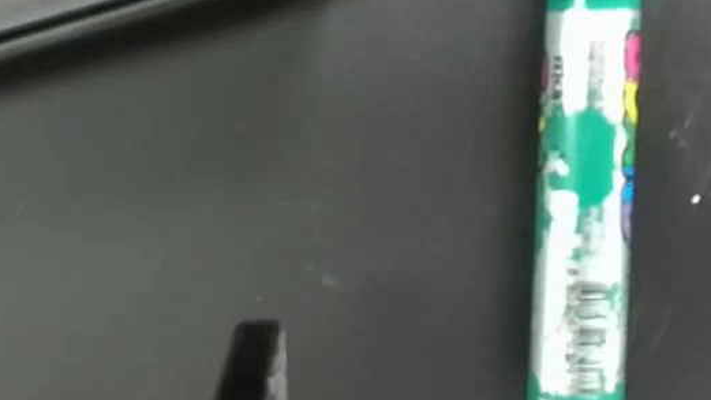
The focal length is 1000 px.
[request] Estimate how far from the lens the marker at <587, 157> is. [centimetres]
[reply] 18.6cm
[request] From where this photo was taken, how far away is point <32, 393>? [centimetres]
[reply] 22.7cm
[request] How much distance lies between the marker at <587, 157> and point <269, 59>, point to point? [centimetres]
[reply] 6.6cm
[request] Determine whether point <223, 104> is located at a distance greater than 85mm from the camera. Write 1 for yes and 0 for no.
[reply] 1
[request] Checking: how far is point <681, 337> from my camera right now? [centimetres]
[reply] 21.2cm
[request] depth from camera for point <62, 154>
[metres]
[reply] 0.212m
